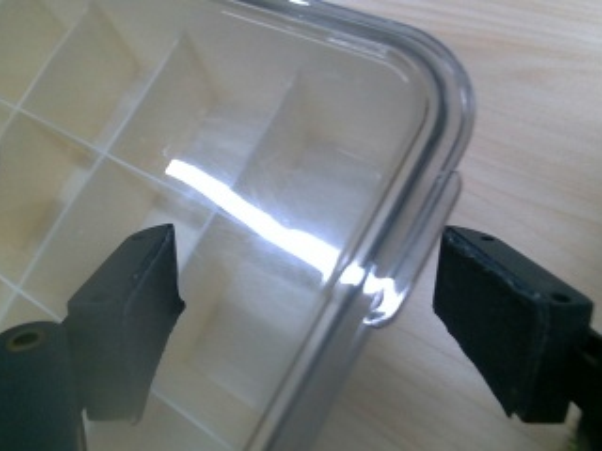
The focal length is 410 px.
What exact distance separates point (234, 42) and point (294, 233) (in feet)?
0.278

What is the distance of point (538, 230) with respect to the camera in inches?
6.86

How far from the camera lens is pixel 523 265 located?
0.264ft

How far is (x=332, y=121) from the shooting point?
0.175 m

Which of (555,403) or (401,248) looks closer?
(555,403)

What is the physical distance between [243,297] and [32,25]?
191 mm

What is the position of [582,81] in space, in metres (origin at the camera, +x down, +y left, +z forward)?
(-0.063, -0.123, 0.187)

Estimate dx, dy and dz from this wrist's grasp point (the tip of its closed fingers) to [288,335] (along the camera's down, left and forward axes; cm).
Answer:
(4.1, 0.6, 6.4)

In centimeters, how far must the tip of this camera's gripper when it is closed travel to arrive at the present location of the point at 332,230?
7.4

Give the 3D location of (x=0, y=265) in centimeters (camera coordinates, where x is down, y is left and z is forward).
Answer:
(1.7, 12.7, 16.3)

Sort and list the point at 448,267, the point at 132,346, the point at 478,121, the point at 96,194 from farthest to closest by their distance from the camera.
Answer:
1. the point at 478,121
2. the point at 96,194
3. the point at 448,267
4. the point at 132,346

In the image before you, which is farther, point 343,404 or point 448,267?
point 343,404

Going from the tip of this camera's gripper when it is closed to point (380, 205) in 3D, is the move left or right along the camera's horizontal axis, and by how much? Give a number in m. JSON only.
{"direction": "right", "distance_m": 0.020}

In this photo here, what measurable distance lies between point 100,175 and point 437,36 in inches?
6.77

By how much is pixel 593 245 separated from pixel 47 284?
220 mm

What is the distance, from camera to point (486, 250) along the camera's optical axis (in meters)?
0.086

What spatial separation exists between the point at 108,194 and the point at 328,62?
10.7 centimetres

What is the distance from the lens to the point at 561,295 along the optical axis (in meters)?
0.072

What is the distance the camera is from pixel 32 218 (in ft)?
0.661

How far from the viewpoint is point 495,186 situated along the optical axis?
18.2 centimetres

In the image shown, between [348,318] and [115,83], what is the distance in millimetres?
189

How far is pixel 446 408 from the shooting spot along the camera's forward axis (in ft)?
0.531

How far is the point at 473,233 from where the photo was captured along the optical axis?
9.3cm

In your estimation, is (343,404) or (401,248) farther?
(343,404)

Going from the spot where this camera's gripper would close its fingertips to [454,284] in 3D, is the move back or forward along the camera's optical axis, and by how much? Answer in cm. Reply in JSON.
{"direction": "back", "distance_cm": 2.0}

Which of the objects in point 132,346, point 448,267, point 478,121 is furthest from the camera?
point 478,121

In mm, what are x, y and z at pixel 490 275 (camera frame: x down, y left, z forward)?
(10, -36, 81)
